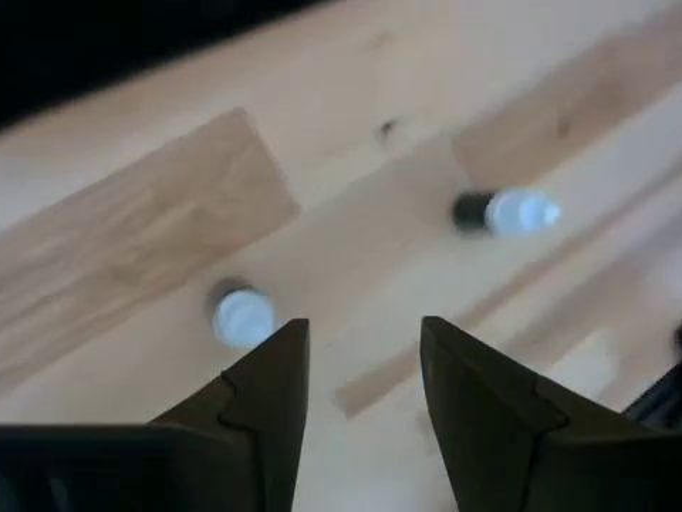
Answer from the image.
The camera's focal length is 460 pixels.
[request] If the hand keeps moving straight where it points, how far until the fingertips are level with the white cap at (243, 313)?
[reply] 3.1 centimeters.
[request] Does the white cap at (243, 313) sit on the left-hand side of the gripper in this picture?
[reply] Yes.
